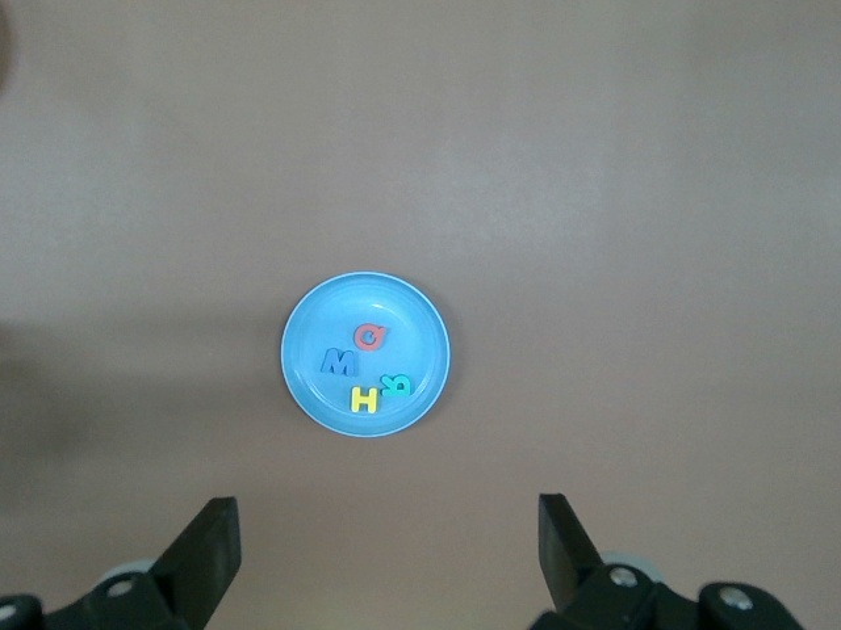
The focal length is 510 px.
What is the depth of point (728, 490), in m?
0.648
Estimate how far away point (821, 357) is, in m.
0.627
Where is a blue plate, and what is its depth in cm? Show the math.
Location: (365, 341)
Endpoints: (306, 295), (424, 413)
Apparent size = sqrt((424 - 306)^2 + (413 - 295)^2) = 167 px
Real size ≈ 19.6 cm
Distance = focal length * real size / apparent size = 510 * 19.6 / 167 = 59.9 cm
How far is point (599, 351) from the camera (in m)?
0.622
